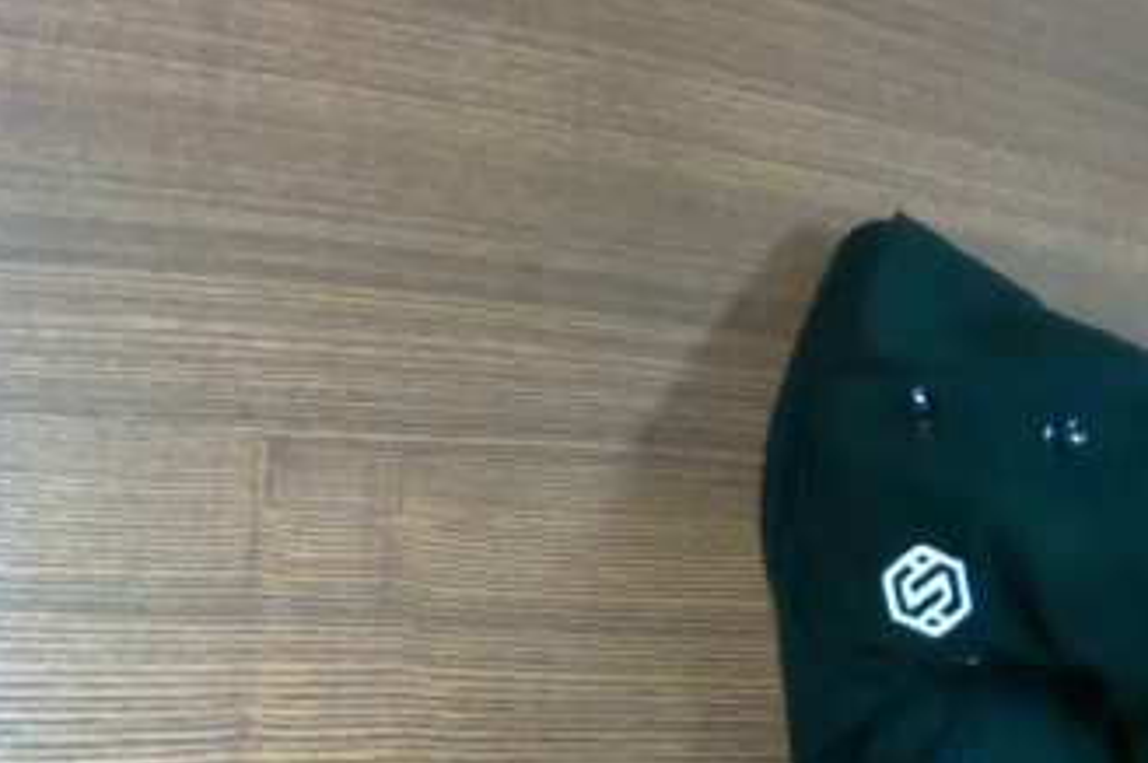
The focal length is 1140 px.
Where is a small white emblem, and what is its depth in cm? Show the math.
Location: (929, 582)
Edges: (927, 547), (927, 635)
Apparent size = 635 − 547 = 88 px
True size ≈ 2.4 cm
Distance = focal length × true size / apparent size = 1140 × 2.4 / 88 = 31.1 cm
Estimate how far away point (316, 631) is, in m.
0.303
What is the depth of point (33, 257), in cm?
29.9
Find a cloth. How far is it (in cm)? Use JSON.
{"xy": [1107, 540], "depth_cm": 30.9}
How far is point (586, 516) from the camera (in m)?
0.339
